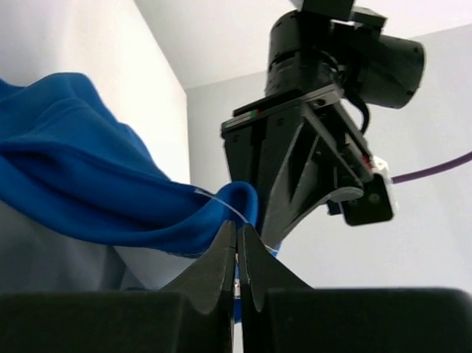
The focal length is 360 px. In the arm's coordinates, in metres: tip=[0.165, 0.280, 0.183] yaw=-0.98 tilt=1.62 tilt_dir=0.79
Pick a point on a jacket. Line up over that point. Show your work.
Jacket: at (66, 172)
Where the gripper would land: (181, 242)
Gap right in the picture: about -0.030 m
Gap up in the picture: about 0.026 m
Picture right, in the arm's axes = (cos(yaw), sin(yaw)) = (cos(-0.98), sin(-0.98)) = (0.557, -0.830)
Picture up, in the arm's axes = (-sin(yaw), cos(yaw)) = (0.830, 0.557)
Move = gap right * picture right + gap up * picture up = -0.030 * (0.557, -0.830) + 0.026 * (0.830, 0.557) = (0.005, 0.039) m
Goal = tip + move = (0.165, 0.280) + (0.005, 0.039) = (0.170, 0.319) m
Distance to move = sqrt(0.005^2 + 0.039^2) = 0.039 m
Lined up to begin with (within 0.02 m)? 0.039 >= 0.02, so no
